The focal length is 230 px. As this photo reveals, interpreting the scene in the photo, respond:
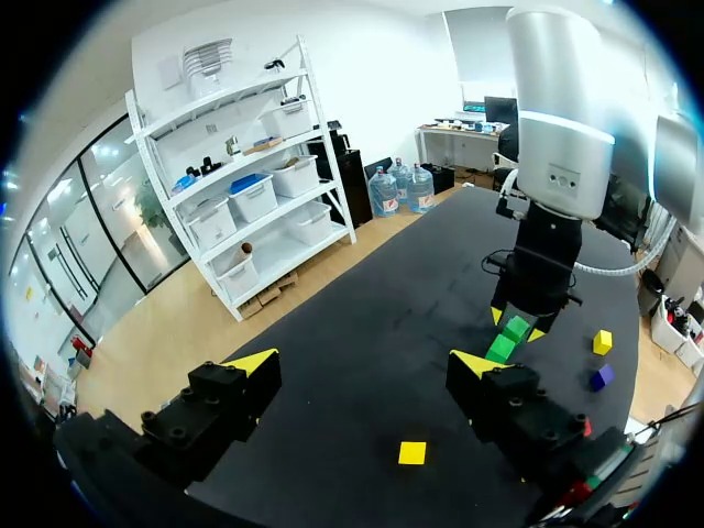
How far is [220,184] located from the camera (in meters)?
1.400

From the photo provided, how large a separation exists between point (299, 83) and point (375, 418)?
5.899 feet

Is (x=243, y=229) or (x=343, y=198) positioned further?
(x=343, y=198)

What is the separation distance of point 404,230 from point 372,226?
1514 millimetres

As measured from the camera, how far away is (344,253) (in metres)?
1.874

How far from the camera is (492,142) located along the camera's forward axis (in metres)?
2.332

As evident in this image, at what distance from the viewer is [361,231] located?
6.828 feet

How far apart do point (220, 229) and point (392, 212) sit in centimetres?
152.7

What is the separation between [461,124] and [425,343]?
2728 mm

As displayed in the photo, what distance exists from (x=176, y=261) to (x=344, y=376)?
128.51 inches

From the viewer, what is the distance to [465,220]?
2.007ft

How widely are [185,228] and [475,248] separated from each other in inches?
57.46

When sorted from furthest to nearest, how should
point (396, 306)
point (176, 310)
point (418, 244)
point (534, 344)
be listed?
1. point (176, 310)
2. point (418, 244)
3. point (396, 306)
4. point (534, 344)

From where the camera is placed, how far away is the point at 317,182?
1.552 m

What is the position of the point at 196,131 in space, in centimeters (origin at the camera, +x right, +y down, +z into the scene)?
(-118.9, -98.2, 111.4)

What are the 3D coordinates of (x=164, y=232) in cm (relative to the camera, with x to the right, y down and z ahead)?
(-258.7, -47.2, 217.1)

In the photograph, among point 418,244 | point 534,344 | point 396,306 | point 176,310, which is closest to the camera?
point 534,344

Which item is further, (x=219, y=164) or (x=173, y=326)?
(x=173, y=326)

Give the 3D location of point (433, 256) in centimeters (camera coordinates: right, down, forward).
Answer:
(16.4, -2.8, 51.5)

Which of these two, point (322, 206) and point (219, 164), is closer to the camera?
point (219, 164)

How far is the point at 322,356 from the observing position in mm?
368

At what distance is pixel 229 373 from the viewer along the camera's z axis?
68mm

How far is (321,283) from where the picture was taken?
1.659 m
